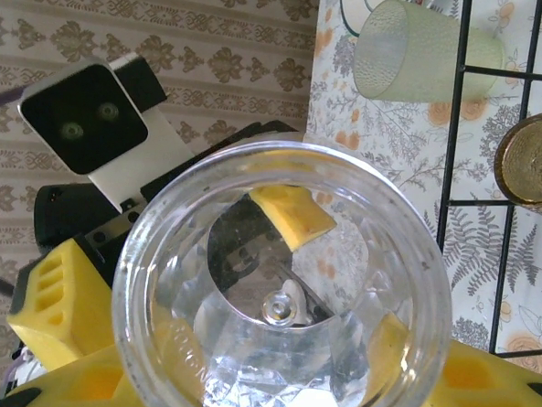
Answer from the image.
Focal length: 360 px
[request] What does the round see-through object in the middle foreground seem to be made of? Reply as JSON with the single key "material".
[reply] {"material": "clear plastic or glass"}
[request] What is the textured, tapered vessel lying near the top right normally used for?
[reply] Holding drinks
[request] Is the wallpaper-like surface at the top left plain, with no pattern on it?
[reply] No, it's patterned
[request] Which object lies further away from the lens, the pale-green cup located at (426, 48) or the surface at (459, 333)? Use a full sentence.
[reply] As for the pale-green cup located at (426, 48) and the surface at (459, 333), the farther away is the surface at (459, 333).
